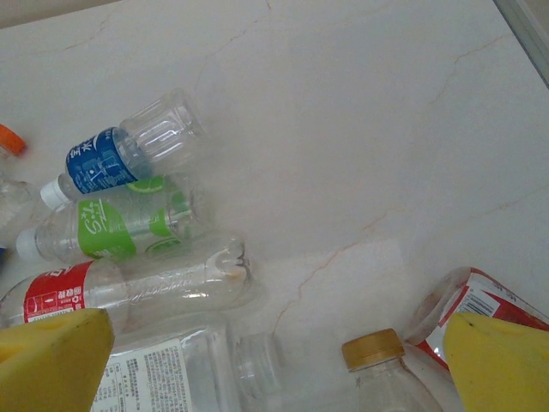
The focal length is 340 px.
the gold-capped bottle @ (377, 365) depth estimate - 22.0 cm
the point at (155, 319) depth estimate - 25.1 cm
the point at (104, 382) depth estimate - 22.5 cm
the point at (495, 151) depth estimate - 30.4 cm
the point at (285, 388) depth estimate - 25.5 cm
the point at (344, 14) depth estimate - 38.9 cm
